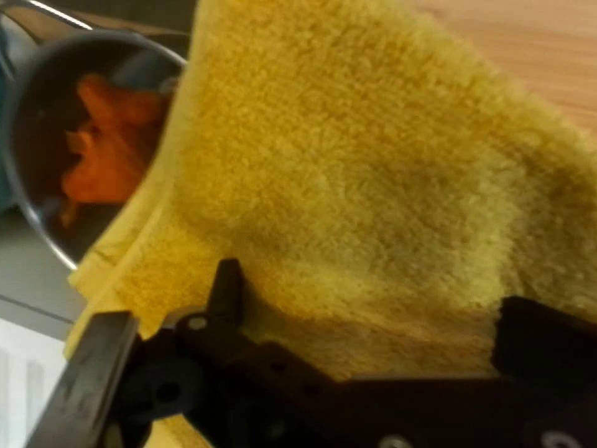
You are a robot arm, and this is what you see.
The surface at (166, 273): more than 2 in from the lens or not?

Yes.

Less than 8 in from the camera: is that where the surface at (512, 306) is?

Yes.

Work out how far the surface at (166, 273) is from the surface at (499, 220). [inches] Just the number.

3.9

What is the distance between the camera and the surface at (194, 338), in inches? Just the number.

4.1

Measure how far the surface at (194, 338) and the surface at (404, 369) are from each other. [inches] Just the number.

2.6

